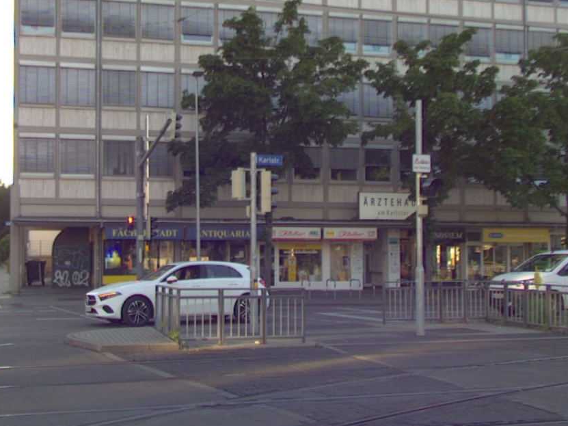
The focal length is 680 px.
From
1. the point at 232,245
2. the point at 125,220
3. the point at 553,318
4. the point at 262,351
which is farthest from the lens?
the point at 232,245

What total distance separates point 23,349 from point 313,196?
2301 centimetres

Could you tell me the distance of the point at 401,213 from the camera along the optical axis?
3231 cm

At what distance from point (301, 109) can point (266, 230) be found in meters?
7.93

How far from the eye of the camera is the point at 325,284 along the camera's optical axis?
1288 inches

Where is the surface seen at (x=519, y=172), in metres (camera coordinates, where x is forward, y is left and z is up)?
(27.71, -8.76, 1.48)

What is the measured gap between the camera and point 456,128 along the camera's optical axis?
27140 millimetres

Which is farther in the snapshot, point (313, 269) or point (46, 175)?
point (313, 269)

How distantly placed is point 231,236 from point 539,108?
42.8ft

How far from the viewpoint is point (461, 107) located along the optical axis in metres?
27.0

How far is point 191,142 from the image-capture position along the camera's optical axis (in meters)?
30.8

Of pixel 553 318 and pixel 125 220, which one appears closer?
pixel 553 318

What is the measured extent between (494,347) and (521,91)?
833 inches

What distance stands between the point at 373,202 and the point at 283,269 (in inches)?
200

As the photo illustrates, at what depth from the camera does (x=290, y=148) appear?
27837 mm

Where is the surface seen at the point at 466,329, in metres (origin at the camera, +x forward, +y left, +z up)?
(15.47, -3.87, -2.46)

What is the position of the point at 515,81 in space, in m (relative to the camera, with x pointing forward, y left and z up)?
(36.87, -11.44, 6.41)

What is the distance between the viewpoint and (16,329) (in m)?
14.0

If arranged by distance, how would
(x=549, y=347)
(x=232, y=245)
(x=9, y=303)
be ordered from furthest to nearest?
(x=232, y=245) > (x=9, y=303) > (x=549, y=347)

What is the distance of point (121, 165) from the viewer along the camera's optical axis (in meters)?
30.1

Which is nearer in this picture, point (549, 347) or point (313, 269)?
point (549, 347)

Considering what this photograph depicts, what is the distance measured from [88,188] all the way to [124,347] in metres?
20.0

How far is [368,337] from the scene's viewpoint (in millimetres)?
13556
